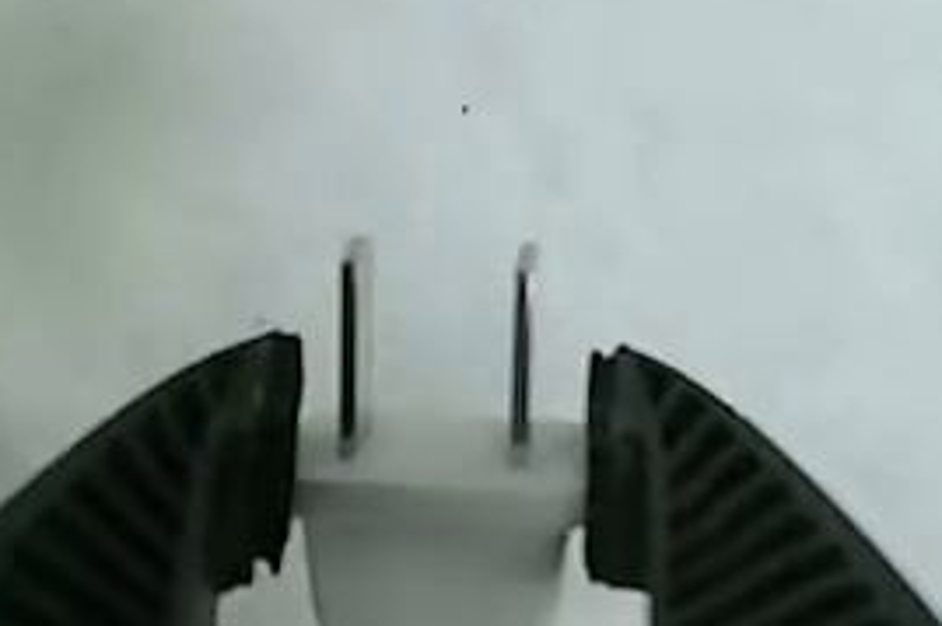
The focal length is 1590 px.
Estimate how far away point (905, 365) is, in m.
0.201
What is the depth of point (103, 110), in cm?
18.0
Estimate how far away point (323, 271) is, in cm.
19.2
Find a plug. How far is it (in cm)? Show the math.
Pixel: (435, 515)
Endpoints: (312, 578), (557, 588)
Apparent span = sqrt((557 - 312)^2 + (588 - 578)^2) = 245 px
Actual span: about 2.0 cm
Distance from the camera = focal length * actual span / apparent span = 1590 * 2.0 / 245 = 13.0 cm
